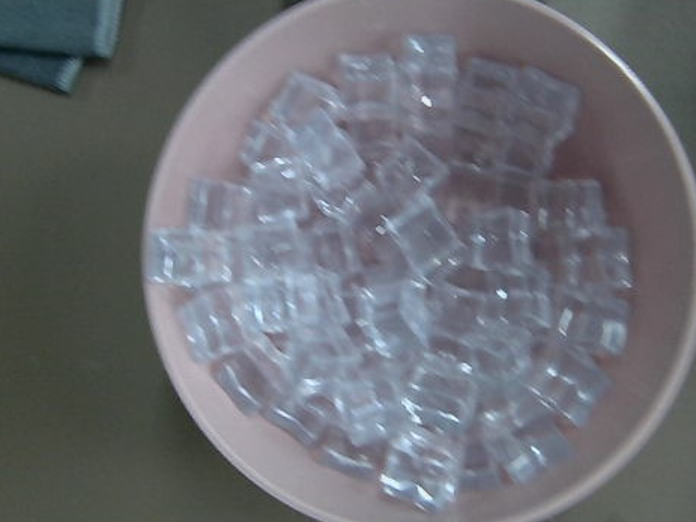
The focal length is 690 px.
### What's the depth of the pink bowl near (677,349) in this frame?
23.7 cm

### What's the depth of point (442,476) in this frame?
27.3 cm

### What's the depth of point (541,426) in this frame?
27.3 cm

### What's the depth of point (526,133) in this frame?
29.9 cm

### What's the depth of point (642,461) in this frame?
32.0 cm

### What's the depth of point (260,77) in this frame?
28.5 cm

